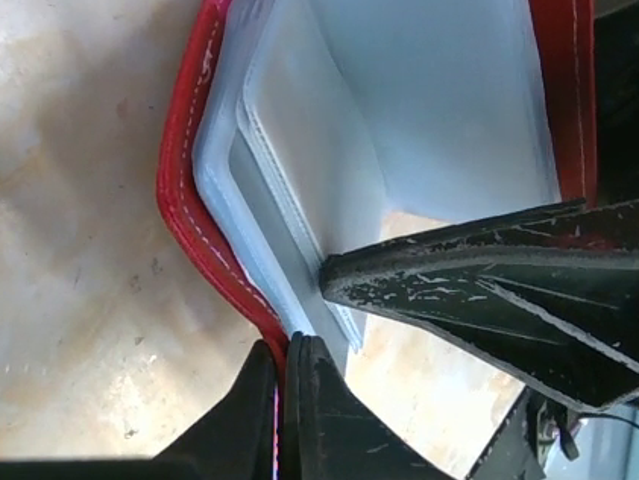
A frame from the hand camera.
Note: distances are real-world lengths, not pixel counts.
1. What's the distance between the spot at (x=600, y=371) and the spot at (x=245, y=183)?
10.5 centimetres.
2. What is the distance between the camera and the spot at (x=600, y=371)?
16.9 centimetres.
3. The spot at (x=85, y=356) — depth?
14.9 centimetres.
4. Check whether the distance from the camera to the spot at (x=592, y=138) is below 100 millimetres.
Nope.
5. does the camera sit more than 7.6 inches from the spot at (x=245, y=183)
Nope.
